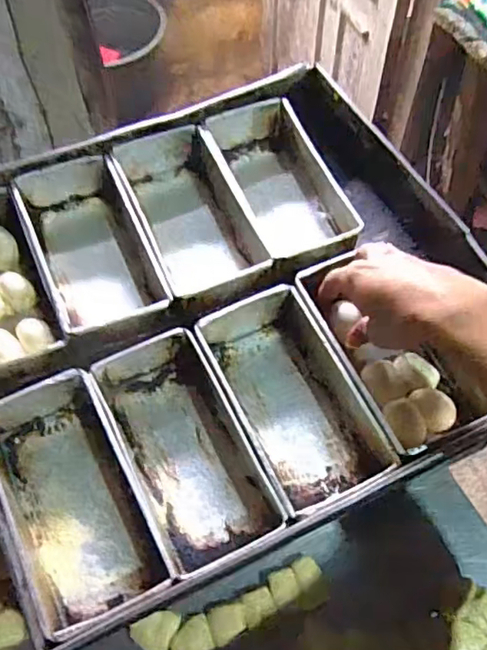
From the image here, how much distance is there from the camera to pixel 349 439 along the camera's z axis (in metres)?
0.490

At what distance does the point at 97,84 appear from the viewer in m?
1.162

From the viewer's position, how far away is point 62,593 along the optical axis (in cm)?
42.0

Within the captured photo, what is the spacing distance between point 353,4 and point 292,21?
429mm

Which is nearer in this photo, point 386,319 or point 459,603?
point 386,319

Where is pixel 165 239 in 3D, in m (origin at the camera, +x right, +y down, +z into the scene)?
(-0.081, -0.085, 0.615)

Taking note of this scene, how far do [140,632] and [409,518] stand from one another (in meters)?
0.282

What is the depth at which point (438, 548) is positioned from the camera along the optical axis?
52.4cm

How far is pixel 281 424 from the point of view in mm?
502

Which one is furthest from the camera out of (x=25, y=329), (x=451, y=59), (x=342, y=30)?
(x=342, y=30)

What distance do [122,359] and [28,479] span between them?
13.2cm

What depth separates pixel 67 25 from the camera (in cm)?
105.9

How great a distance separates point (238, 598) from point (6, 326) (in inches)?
13.44

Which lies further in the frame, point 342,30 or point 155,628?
point 342,30

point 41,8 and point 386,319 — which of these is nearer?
point 386,319

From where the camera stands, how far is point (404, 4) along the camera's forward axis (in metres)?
1.490

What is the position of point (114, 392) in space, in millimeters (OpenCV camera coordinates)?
(-118, 65, 517)

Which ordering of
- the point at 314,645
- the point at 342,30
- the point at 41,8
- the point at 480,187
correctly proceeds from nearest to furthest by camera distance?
the point at 314,645 → the point at 41,8 → the point at 480,187 → the point at 342,30

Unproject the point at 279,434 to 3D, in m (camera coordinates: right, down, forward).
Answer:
(0.033, 0.100, 0.498)

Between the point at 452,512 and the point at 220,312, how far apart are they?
31.8 centimetres

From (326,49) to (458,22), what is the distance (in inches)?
25.55

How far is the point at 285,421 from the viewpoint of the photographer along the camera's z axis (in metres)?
0.504

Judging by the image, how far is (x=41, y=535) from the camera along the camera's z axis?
447 millimetres
